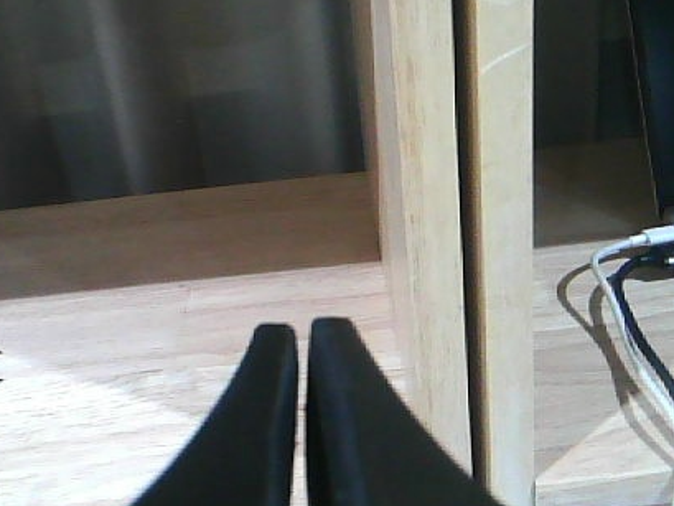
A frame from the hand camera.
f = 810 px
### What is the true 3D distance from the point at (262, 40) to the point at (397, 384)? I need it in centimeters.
Somewhere around 34 cm.

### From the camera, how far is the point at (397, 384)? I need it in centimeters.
Around 37 cm.

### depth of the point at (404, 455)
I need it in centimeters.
Depth: 8 cm.

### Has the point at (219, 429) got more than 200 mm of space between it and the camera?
No.

